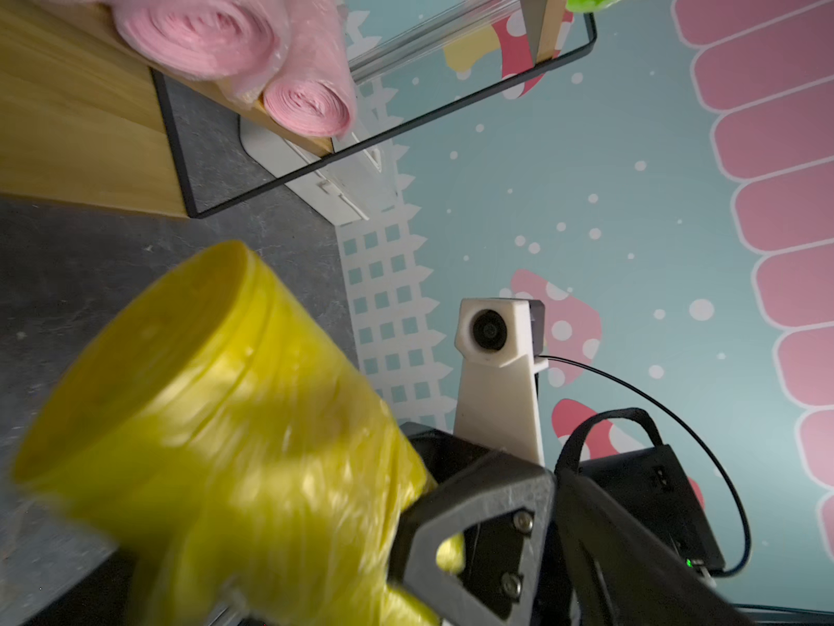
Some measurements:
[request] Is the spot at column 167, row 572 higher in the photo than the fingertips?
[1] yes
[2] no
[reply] [2]
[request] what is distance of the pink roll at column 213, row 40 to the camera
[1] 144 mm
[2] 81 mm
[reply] [1]
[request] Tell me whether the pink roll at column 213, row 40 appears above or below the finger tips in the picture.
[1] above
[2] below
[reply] [1]
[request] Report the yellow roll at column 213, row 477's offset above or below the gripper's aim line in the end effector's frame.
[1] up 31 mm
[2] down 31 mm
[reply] [1]
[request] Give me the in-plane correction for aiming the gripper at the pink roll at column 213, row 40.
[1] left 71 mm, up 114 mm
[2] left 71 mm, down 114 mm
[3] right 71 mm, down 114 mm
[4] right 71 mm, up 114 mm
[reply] [1]
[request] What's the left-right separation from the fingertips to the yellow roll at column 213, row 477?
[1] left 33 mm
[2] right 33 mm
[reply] [1]
